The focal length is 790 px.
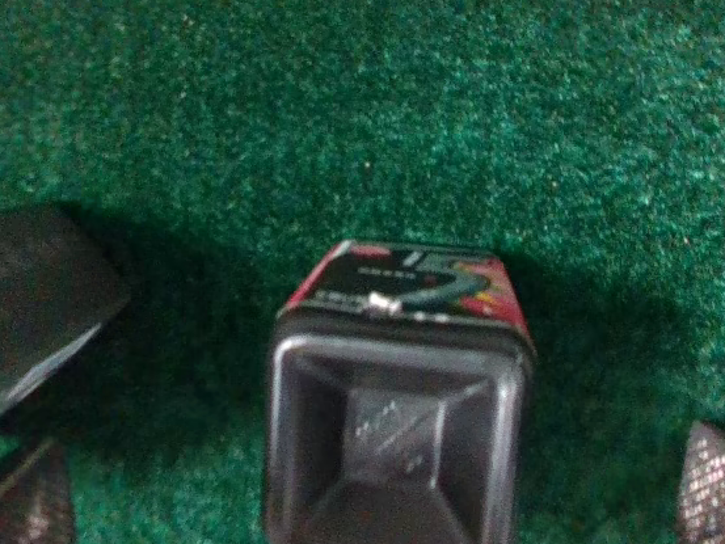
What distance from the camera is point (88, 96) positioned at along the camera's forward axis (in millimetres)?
197

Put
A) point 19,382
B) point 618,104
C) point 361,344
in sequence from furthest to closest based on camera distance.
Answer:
point 618,104 → point 19,382 → point 361,344

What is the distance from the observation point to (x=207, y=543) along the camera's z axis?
0.713 feet

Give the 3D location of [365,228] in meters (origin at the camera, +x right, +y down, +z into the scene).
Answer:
(0.001, -0.011, 0.196)

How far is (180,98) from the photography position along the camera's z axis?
195 millimetres

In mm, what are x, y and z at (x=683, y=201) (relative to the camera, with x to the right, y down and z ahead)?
(75, -16, 187)

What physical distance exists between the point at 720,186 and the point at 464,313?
92 mm

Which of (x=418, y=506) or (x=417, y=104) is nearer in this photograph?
(x=418, y=506)

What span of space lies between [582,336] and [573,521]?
0.161ft

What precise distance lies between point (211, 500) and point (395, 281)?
0.103 metres

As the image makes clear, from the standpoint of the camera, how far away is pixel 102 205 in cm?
20.2

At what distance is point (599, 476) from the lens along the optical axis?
0.201 meters

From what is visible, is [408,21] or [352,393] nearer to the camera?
[352,393]

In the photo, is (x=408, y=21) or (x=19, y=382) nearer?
(x=19, y=382)

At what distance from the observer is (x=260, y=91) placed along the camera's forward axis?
19.2 centimetres

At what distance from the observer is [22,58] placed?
0.647 feet

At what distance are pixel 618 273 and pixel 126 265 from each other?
0.123 meters

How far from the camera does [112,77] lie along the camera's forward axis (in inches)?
7.71

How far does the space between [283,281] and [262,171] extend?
0.028 meters

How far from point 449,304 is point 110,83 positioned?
113mm

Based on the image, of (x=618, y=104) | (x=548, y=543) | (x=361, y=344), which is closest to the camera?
(x=361, y=344)

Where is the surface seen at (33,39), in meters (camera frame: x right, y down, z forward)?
(-0.081, -0.057, 0.196)

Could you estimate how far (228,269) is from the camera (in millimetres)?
202
